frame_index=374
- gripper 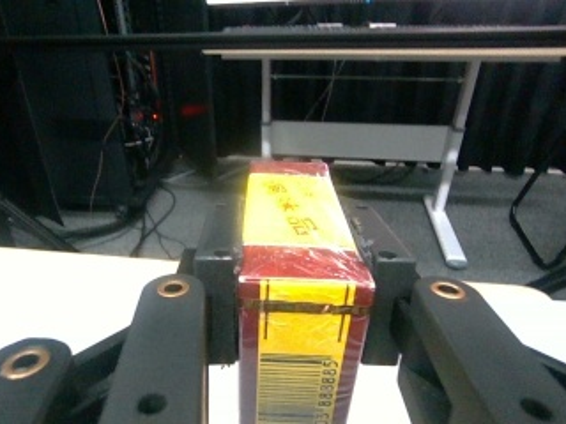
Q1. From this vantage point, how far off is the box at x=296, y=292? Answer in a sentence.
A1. In camera coordinates, the box at x=296, y=292 has a depth of 0.2 feet.

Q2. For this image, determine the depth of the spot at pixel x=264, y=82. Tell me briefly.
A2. The depth of the spot at pixel x=264, y=82 is 4.9 feet.

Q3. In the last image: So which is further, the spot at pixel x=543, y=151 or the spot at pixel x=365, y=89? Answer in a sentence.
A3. As for the spot at pixel x=543, y=151 and the spot at pixel x=365, y=89, the farther away is the spot at pixel x=543, y=151.

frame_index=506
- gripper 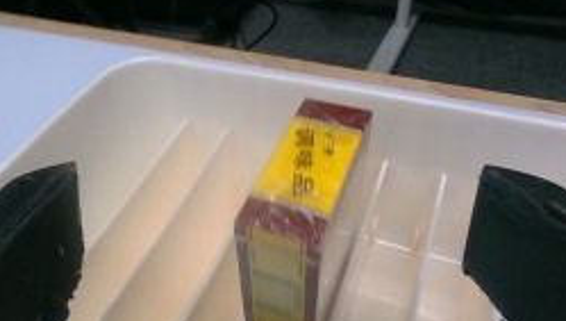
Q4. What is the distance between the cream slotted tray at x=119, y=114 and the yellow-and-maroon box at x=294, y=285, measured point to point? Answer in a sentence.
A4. Measured in 3D, the distance from the cream slotted tray at x=119, y=114 to the yellow-and-maroon box at x=294, y=285 is 0.5 feet.

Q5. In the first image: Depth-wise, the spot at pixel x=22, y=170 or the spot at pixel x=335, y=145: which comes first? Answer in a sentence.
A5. Between the spot at pixel x=22, y=170 and the spot at pixel x=335, y=145, the one closer to the camera is the spot at pixel x=22, y=170.

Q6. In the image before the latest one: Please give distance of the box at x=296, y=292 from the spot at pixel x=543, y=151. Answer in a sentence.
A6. As the crow flies, the box at x=296, y=292 to the spot at pixel x=543, y=151 is 7.9 feet.

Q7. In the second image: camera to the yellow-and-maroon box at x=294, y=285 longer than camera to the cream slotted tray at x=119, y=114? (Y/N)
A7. N

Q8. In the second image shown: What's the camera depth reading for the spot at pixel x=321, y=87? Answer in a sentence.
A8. From the lens, the spot at pixel x=321, y=87 is about 0.8 feet away.

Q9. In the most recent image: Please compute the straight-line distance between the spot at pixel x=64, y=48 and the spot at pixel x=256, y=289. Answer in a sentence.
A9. The straight-line distance between the spot at pixel x=64, y=48 and the spot at pixel x=256, y=289 is 1.3 feet.

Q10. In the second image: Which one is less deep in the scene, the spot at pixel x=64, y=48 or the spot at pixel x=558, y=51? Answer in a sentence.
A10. Comparing how far the spot at pixel x=64, y=48 and the spot at pixel x=558, y=51 are from the camera, the nearer is the spot at pixel x=64, y=48.

